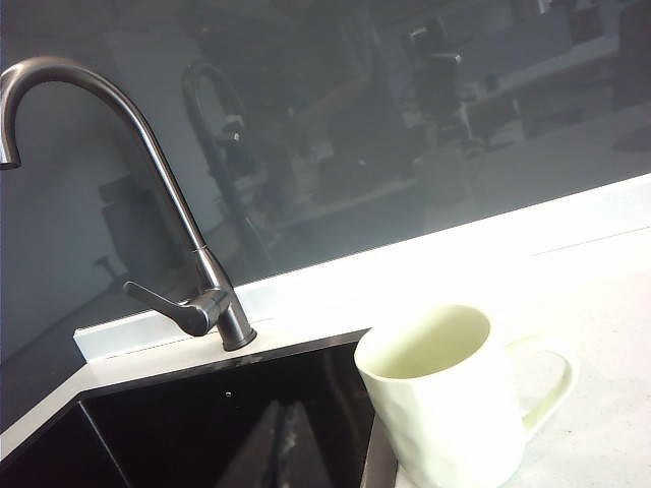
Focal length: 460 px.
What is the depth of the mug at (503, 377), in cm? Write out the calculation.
True size ≈ 11.9 cm
Endpoints: (385, 428), (571, 349)
Size in the image = √((571 − 385)² + (428 − 349)²) = 202 px
Depth = focal length × true size ÷ size in the image = 460 × 11.9 ÷ 202 = 27.1 cm
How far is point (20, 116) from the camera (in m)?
0.67
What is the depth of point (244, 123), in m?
0.61
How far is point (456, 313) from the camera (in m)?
0.31
